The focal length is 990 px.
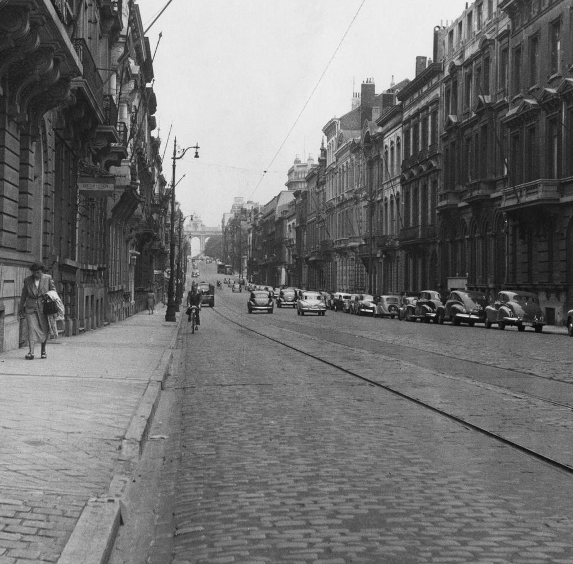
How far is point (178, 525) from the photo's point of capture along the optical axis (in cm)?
613

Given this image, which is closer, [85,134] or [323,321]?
[85,134]

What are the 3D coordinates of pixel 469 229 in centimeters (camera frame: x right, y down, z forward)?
(1026, -295, 5572)

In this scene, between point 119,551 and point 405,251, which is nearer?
point 119,551

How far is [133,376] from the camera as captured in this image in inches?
597

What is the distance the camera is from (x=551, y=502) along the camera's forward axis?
21.8 ft

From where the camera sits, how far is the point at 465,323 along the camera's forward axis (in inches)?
1787

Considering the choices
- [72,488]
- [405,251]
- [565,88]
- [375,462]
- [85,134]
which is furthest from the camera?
[405,251]

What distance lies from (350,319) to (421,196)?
18292mm

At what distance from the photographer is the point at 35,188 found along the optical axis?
21.8m

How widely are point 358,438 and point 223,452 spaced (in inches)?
55.4

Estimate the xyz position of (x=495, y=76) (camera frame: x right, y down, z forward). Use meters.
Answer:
(11.14, -10.95, 52.77)

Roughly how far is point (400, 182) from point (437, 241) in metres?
12.3

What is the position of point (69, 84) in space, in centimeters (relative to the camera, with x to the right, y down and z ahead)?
(-446, -406, 2004)

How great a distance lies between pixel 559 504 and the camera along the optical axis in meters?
6.63

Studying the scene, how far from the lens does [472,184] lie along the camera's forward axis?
53667 mm

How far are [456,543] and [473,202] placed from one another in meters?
48.9

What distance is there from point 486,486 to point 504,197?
4207cm

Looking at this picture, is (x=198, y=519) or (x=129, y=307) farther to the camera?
(x=129, y=307)

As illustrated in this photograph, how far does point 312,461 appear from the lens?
8.13 m

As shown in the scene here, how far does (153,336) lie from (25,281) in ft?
39.0

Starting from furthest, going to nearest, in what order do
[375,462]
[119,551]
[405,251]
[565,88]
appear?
[405,251] > [565,88] > [375,462] > [119,551]

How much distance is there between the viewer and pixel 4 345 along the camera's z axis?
61.3 ft
